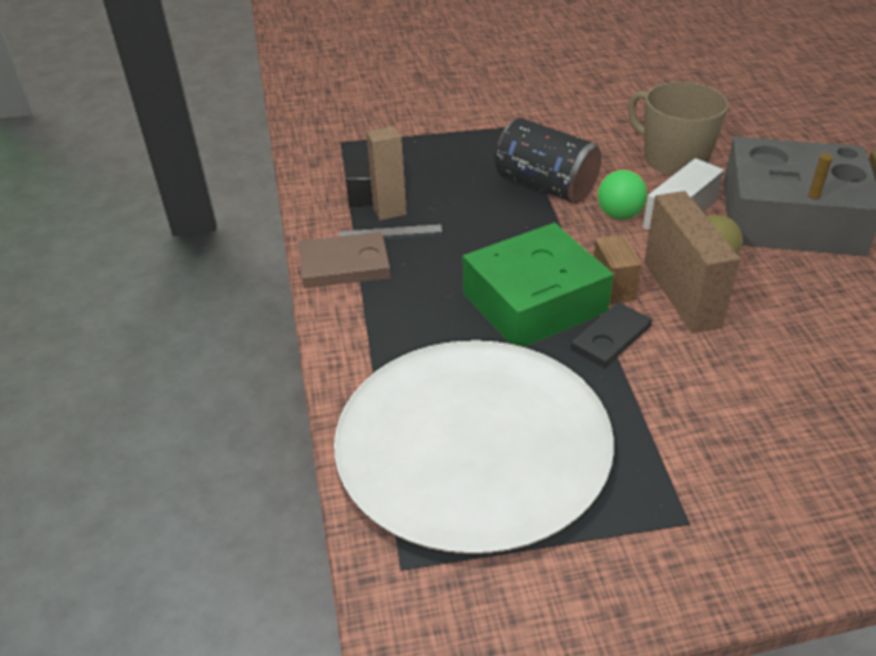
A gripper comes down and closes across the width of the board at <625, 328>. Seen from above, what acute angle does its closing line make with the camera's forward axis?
47°.
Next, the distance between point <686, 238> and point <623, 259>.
2.8 inches.
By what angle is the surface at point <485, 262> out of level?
0°.
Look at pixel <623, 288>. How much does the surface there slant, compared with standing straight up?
0°.
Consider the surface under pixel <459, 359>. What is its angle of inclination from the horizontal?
19°.
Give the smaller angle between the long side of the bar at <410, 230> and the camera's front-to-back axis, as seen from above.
86°.
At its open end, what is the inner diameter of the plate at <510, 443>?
9.4 inches.
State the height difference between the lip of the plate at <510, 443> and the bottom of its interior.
0.5 inches.
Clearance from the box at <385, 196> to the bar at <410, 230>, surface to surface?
1.0 inches.
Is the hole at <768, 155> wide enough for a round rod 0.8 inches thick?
Yes.
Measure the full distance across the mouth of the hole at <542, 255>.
0.9 inches.
